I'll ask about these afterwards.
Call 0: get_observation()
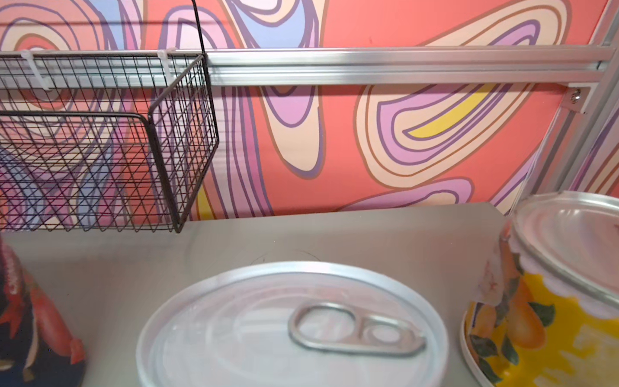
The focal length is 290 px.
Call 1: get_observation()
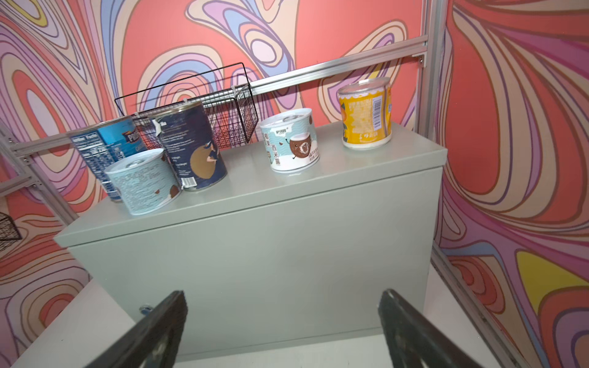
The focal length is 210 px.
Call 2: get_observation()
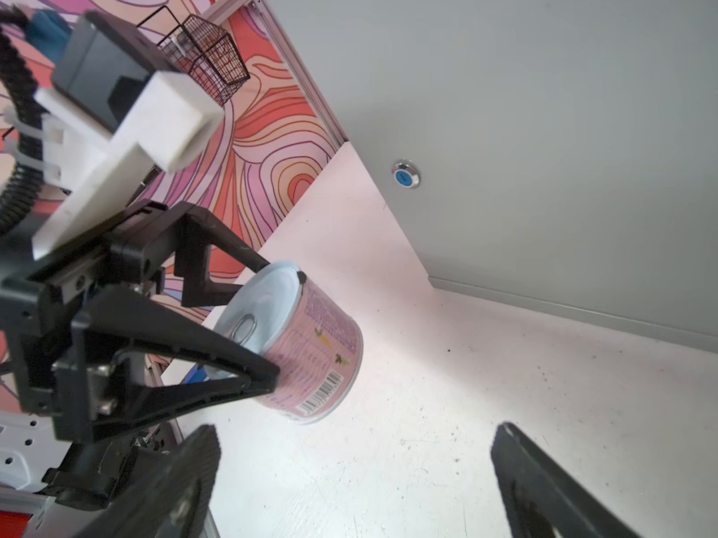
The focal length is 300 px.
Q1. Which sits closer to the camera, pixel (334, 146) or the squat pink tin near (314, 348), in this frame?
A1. squat pink tin near (314, 348)

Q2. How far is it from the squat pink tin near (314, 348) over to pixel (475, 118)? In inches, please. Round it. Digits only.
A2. 6

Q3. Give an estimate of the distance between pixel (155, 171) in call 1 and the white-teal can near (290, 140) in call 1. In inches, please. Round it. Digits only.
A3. 7

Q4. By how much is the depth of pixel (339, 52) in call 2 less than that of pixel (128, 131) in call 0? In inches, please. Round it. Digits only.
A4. 7

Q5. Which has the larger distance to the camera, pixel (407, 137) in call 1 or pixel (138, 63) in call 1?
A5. pixel (138, 63) in call 1

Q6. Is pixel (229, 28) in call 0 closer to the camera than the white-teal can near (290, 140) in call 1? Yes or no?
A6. No.

